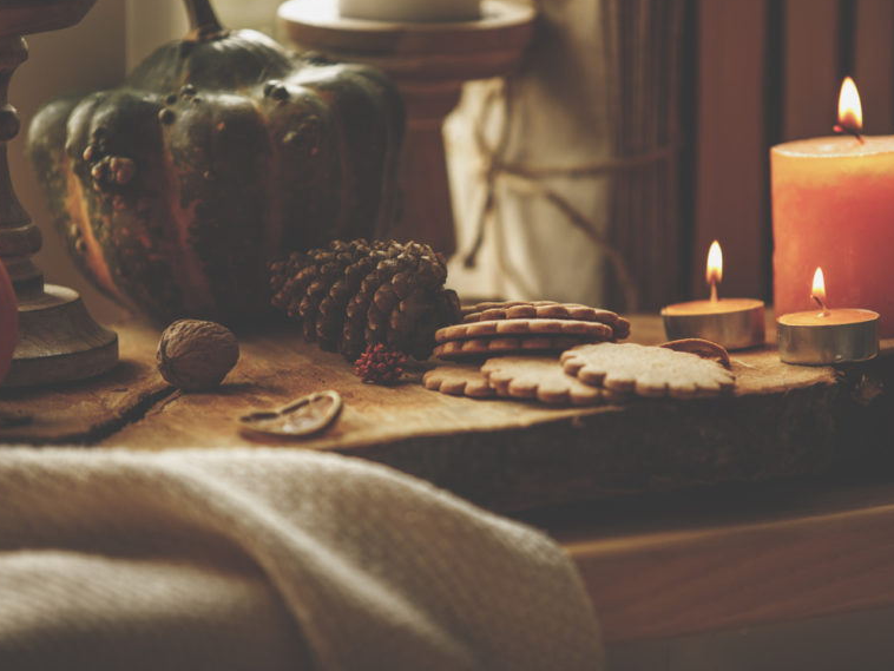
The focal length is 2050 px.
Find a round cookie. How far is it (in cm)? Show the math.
Location: (525, 330)
Opposite edges: (435, 333), (610, 328)
Apparent size = √((610 − 435)² + (333 − 328)²) = 175 px
Real size ≈ 6.4 cm
Depth = focal length × real size ÷ apparent size = 2050 × 6.4 ÷ 175 = 75.0 cm
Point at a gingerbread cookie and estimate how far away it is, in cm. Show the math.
Location: (646, 370)
Opposite edges: (561, 360), (733, 381)
Apparent size = √((733 − 561)² + (381 − 360)²) = 173 px
Real size ≈ 6.1 cm
Depth = focal length × real size ÷ apparent size = 2050 × 6.1 ÷ 173 = 72.3 cm
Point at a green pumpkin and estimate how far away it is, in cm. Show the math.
Location: (215, 166)
Opposite edges: (52, 212), (402, 117)
Apparent size = √((402 − 52)² + (212 − 117)²) = 363 px
Real size ≈ 14.5 cm
Depth = focal length × real size ÷ apparent size = 2050 × 14.5 ÷ 363 = 81.9 cm
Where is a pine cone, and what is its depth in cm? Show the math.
Location: (367, 296)
Opposite edges: (270, 287), (457, 303)
Apparent size = √((457 − 270)² + (303 − 287)²) = 188 px
Real size ≈ 7.1 cm
Depth = focal length × real size ÷ apparent size = 2050 × 7.1 ÷ 188 = 77.4 cm
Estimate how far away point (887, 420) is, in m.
0.777
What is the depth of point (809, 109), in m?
1.005
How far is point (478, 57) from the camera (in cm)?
95.9
